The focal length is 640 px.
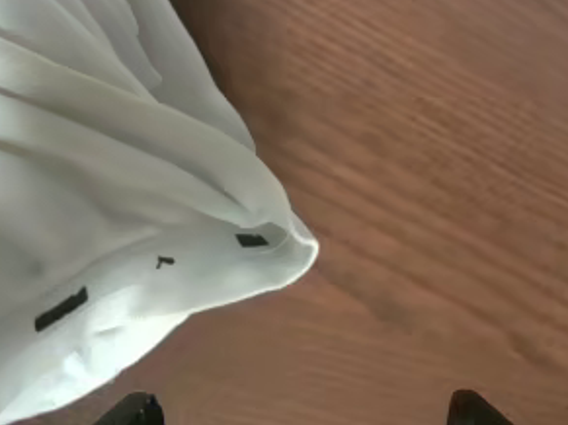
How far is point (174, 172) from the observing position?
0.153 m

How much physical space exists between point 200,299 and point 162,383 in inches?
3.67

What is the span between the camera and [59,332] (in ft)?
0.469

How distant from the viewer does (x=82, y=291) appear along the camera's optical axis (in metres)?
0.145

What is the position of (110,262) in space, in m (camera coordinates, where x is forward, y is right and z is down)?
(0.147, -0.040, 0.011)

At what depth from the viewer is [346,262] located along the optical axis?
0.902ft

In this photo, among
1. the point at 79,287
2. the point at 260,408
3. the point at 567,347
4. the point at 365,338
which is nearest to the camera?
the point at 79,287

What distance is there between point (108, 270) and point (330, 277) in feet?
0.455

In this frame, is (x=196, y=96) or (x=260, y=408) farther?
(x=260, y=408)

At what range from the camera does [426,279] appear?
0.292 meters

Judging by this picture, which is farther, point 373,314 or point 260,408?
point 373,314

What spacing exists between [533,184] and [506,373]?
98mm

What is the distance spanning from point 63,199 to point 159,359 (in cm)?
11.5

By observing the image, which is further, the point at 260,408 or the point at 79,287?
the point at 260,408

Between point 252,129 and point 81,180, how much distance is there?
131 mm

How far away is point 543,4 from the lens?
13.72 inches

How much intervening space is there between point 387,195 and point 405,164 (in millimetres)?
19

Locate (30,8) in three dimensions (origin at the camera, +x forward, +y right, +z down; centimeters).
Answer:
(12.9, -5.2, -4.2)

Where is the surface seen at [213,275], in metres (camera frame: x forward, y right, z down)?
(0.158, -0.017, 0.016)

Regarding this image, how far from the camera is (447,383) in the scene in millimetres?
290

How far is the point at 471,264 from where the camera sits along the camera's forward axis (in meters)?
0.304

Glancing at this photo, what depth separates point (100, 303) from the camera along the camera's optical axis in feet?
0.488

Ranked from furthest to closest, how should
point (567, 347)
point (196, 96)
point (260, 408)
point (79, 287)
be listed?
point (567, 347) > point (260, 408) > point (196, 96) > point (79, 287)
